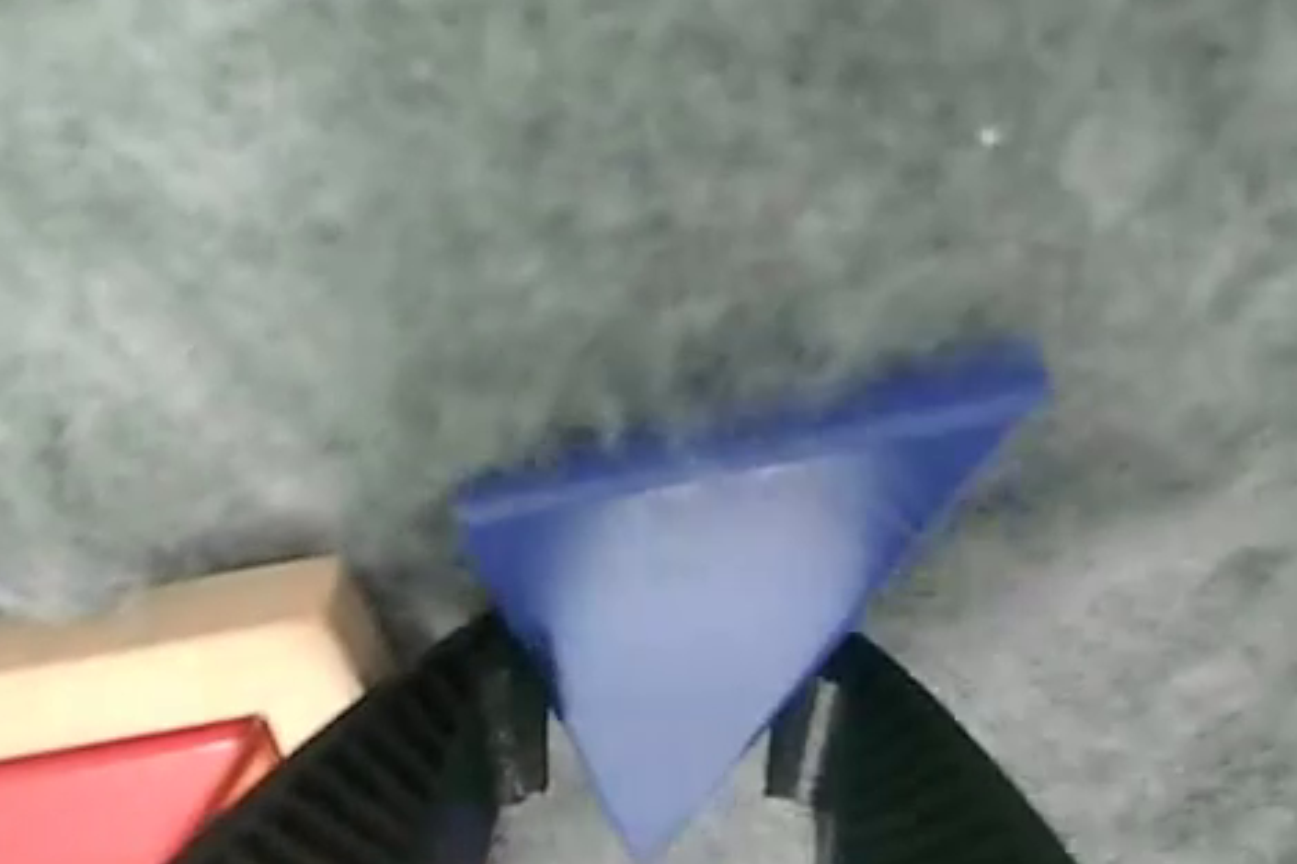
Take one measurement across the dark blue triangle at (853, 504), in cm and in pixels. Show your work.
Actual size: about 4.8 cm
Endpoints: (550, 674), (1039, 401)
Size in the image = sqrt((1039 - 550)^2 + (674 - 401)^2) = 560 px
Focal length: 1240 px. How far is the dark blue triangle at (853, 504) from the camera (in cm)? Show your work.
Depth = focal length * actual size / size in the image = 1240 * 4.8 / 560 = 10.6 cm
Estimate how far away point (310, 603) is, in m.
0.11
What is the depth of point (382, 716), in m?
0.10
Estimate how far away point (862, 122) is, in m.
0.09
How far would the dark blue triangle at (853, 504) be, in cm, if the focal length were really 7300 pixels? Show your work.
Depth = focal length * actual size / size in the image = 7300 * 4.8 / 560 = 62.6 cm
